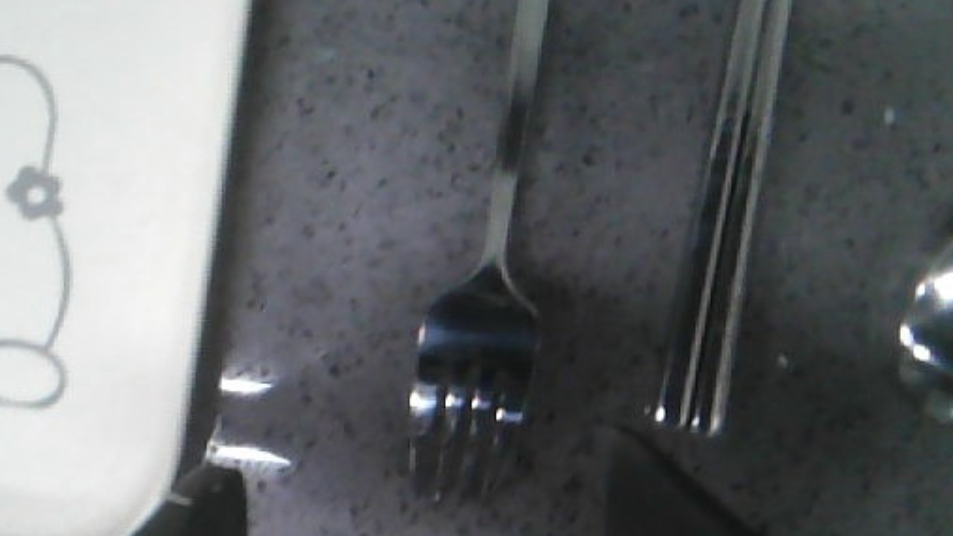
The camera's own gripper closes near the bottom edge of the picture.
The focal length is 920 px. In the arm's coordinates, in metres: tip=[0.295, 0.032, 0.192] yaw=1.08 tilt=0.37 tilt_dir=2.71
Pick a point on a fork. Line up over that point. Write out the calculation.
Fork: pixel (478, 339)
Where the gripper would land: (444, 430)
Offset right in the picture ≈ 0.008 m
Offset up in the picture ≈ 0.020 m
Picture right, in the arm's axes = (cos(yaw), sin(yaw)) = (cos(1.08), sin(1.08)) = (0.471, 0.882)
Picture up, in the arm's axes = (-sin(yaw), cos(yaw)) = (-0.882, 0.471)
Move = offset right * picture right + offset up * picture up = 0.008 * (0.471, 0.882) + 0.020 * (-0.882, 0.471) = (-0.014, 0.016) m
New position = tip + move = (0.295, 0.032) + (-0.014, 0.016) = (0.281, 0.048) m
Distance to move = sqrt((-0.014)^2 + 0.016^2) = 0.021 m
Lined up to begin with (within 0.02 m)? 0.021 >= 0.02, so no
